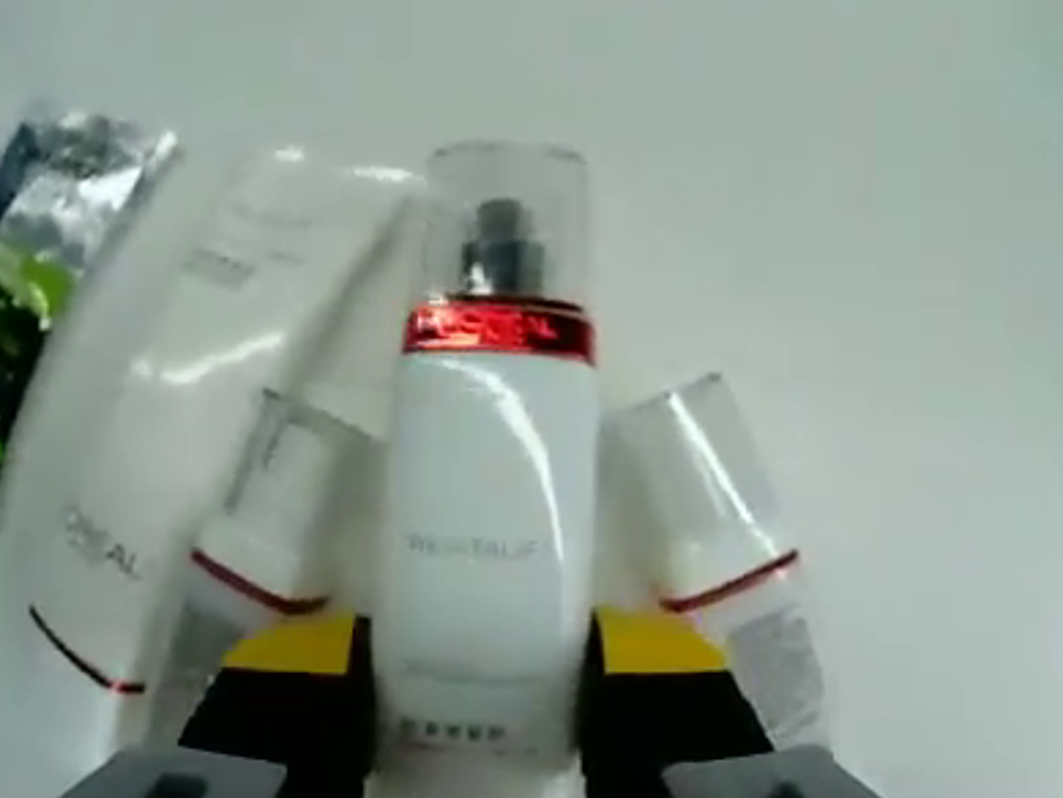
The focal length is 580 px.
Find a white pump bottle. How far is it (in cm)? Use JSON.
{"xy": [485, 542], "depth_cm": 8.9}
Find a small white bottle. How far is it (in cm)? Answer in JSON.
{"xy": [255, 520], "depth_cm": 11.4}
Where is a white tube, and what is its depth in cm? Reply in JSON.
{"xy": [154, 460], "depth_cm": 12.2}
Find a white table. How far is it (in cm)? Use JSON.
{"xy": [878, 105], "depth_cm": 15.6}
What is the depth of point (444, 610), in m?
0.09
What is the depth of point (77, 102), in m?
0.20
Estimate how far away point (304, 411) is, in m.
0.13
